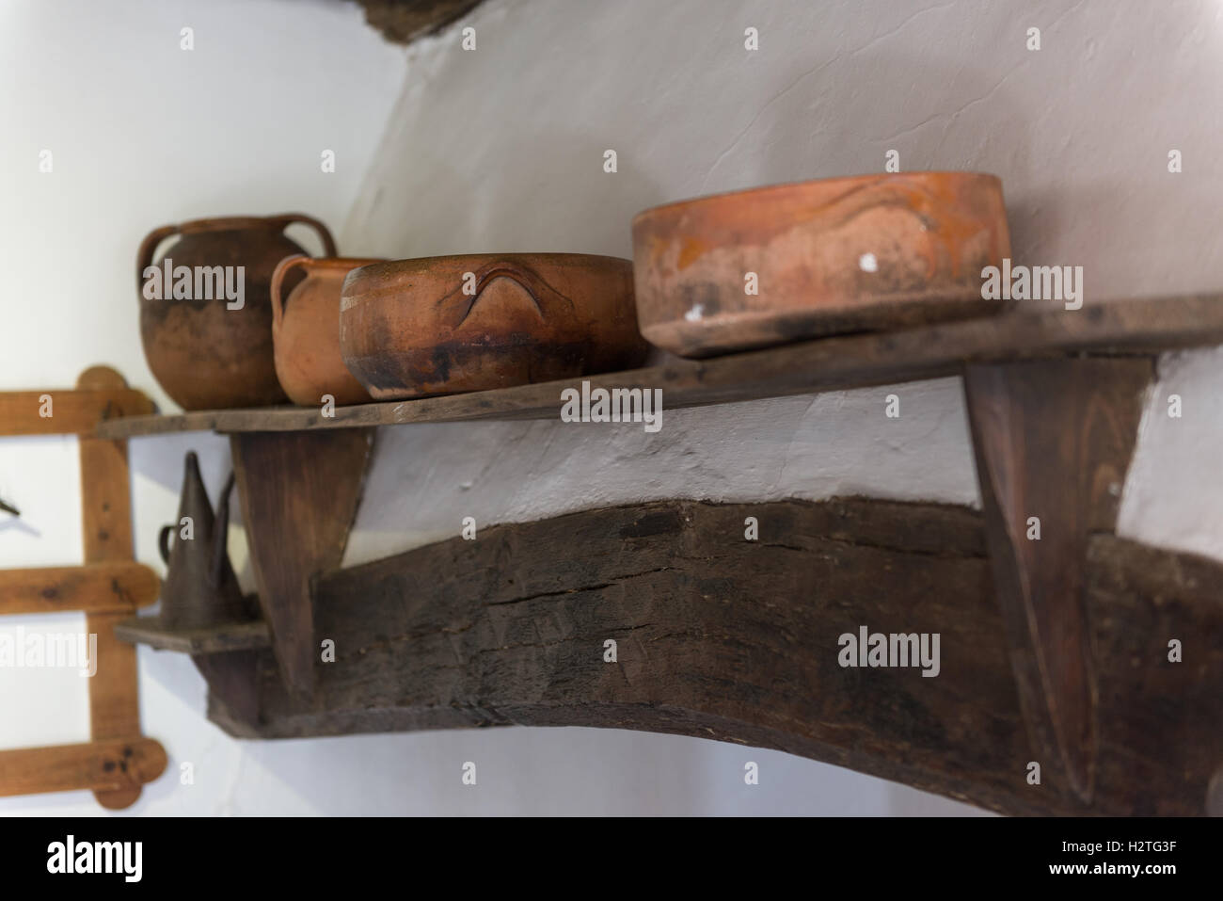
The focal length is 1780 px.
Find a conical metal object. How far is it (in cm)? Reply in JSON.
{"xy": [199, 559], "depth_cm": 210.7}
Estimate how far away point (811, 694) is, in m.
1.378
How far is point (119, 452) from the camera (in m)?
2.221
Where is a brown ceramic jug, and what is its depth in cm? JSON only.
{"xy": [216, 309], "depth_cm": 199.5}
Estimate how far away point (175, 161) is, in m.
2.275
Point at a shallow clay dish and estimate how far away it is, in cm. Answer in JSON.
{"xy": [816, 261], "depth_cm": 118.2}
